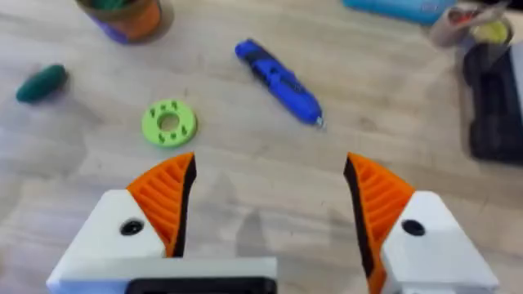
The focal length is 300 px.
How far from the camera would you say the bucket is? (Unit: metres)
Looks like 0.503 meters.
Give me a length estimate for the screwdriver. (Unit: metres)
It's about 0.213 meters long.
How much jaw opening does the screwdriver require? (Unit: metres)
0.053 meters or so.
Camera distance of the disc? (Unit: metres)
I'd say 0.528 meters.
